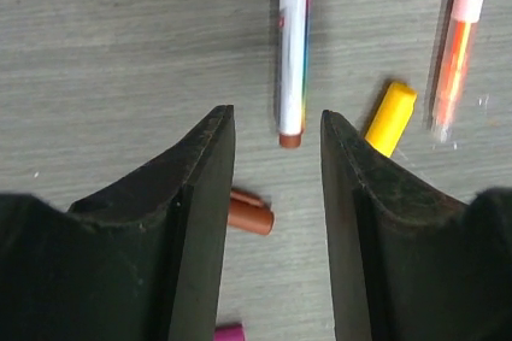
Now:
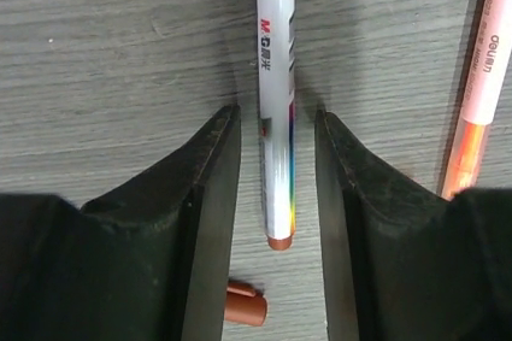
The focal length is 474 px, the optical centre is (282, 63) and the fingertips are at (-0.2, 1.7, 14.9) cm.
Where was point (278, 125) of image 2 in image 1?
[296, 14]
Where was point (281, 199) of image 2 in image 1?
[294, 91]
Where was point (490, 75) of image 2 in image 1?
out of view
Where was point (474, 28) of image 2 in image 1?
out of view
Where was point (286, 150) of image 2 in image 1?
[301, 39]
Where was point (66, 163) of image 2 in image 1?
[101, 57]
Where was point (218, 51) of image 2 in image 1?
out of view
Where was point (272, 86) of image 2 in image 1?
out of view
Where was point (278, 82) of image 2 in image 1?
out of view
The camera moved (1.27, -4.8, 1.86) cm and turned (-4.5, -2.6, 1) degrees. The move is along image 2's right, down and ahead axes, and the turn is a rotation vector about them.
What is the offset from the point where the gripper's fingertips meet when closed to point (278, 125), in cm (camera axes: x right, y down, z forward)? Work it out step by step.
In image 1: (296, 14)
Lens distortion: small
With the camera's turn undone = (296, 14) rotated by (4.5, 2.6, -1) degrees = (317, -25)
Parallax in y = -25 - 125 = -150 px
Pixels from centre = -25 - 63 = -88 px
Depth = (focal length * move down - pixels from centre * move ahead) / parallax = (474 * (-4.8) - (-88) * 1.86) / (-150) = (-2275.2 - (-163.68)) / (-150) = -2111.52 / (-150) = 14.1 cm
Right of the camera = (x - centre x) * depth / focal length = (278 - 282) * 14.1 / 474 = -0.1 cm
Down from the camera = (y - centre y) * depth / focal length = (125 - 63) * 14.1 / 474 = 1.8 cm
Offset = (right, down, depth) - fingertips = (-0.1, 1.8, 14.1) - (-0.2, 1.7, 14.9) = (0.1, 0.1, -0.8) cm
Would closing now pinch that exact spot? yes
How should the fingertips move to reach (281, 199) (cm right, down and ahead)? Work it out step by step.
In image 1: (294, 91)
Lens distortion: small
With the camera's turn undone = (294, 91) rotated by (4.5, 2.6, -1) degrees = (316, 53)
Parallax in y = 53 - 199 = -146 px
Pixels from centre = 53 - 63 = -10 px
Depth = (focal length * move down - pixels from centre * move ahead) / parallax = (474 * (-4.8) - (-10) * 1.86) / (-146) = (-2275.2 - (-18.6)) / (-146) = -2256.6 / (-146) = 15.5 cm
Right of the camera = (x - centre x) * depth / focal length = (281 - 282) * 15.5 / 474 = 0.0 cm
Down from the camera = (y - centre y) * depth / focal length = (199 - 63) * 15.5 / 474 = 4.4 cm
Offset = (right, down, depth) - fingertips = (0.0, 4.4, 15.5) - (-0.2, 1.7, 14.9) = (0.2, 2.7, 0.6) cm
Would closing now pinch that exact spot? no
